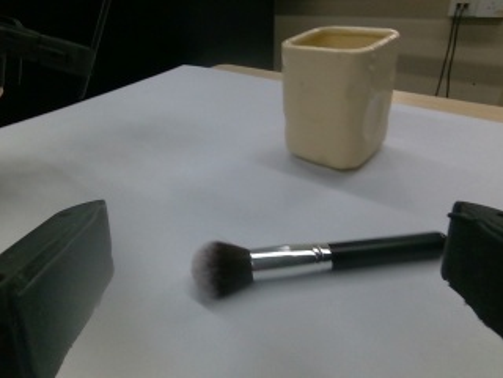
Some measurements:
Going by the picture, should the cream square cup be shifted right or left to make it more off-centre? -> right
Scanning this photo from bottom to top, which of the cream square cup or the metal ferrule do you reach last? -> the cream square cup
Bucketing x into two bins where bin 0 is the left half, which does the cream square cup fall in, column 1 or column 0? -> column 1
After rotating the image 180 degrees, would the metal ferrule be shown higher than the cream square cup? -> yes
A case fits the cream square cup snugly. Would there be room to spare if the metal ferrule were put in it instead? -> yes
